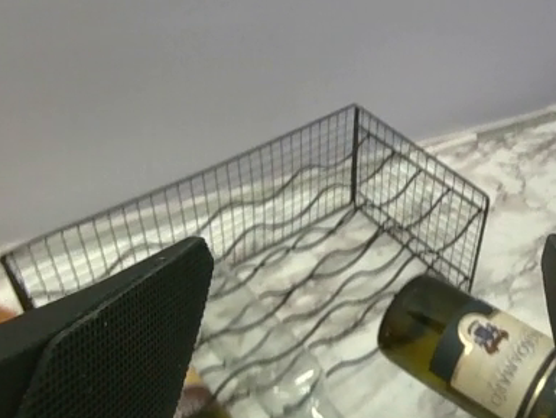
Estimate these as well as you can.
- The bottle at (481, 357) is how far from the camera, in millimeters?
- Around 400mm.
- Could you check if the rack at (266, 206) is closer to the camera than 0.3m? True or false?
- False.
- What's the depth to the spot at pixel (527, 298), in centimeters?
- Around 66.4cm.
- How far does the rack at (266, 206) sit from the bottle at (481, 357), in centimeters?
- Around 42.8cm.
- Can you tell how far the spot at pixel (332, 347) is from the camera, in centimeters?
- Around 63.5cm.
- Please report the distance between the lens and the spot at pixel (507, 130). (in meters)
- Around 0.899m.
